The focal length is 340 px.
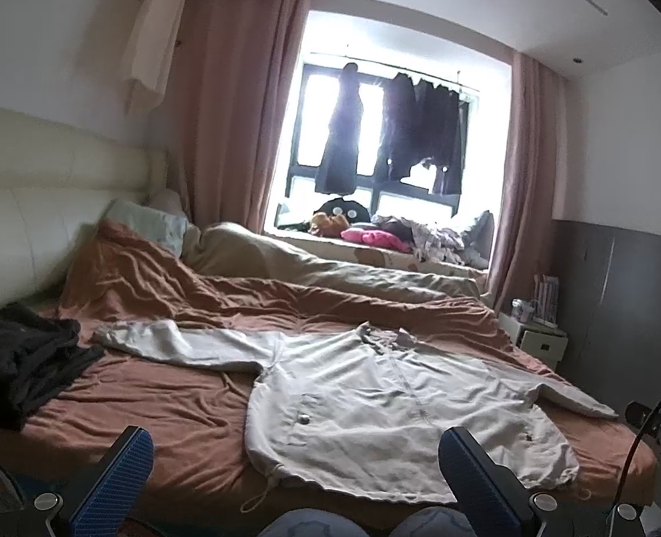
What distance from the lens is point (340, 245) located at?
207.3 cm

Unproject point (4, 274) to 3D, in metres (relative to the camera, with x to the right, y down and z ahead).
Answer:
(-0.907, -0.035, 0.639)

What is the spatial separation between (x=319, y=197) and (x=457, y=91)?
1414 mm

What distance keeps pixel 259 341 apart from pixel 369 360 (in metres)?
0.29

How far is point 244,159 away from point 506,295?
1757 mm

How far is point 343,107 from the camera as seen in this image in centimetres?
226.5

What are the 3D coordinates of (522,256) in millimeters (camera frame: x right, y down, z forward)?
(1224, -123, 1943)

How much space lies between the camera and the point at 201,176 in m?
1.86

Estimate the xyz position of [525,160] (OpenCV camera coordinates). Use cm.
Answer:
(127.1, -74.7, 190.2)

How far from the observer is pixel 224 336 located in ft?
2.76

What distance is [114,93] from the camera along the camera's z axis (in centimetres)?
134.4

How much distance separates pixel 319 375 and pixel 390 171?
6.298 feet

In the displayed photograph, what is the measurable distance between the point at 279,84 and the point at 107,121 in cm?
97.9

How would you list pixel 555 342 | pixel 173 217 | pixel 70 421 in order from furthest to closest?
pixel 555 342 > pixel 173 217 > pixel 70 421

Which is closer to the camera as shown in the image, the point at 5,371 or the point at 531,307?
the point at 5,371

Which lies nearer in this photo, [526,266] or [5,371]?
[5,371]

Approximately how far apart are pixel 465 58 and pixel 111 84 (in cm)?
237.5

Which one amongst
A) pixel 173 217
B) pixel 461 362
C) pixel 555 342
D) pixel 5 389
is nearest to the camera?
pixel 5 389

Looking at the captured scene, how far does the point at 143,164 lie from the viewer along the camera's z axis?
1.67 m

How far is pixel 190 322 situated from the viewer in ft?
2.92

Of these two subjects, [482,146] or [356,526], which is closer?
[356,526]

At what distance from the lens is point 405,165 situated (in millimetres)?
2322

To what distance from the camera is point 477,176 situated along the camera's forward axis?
2569mm
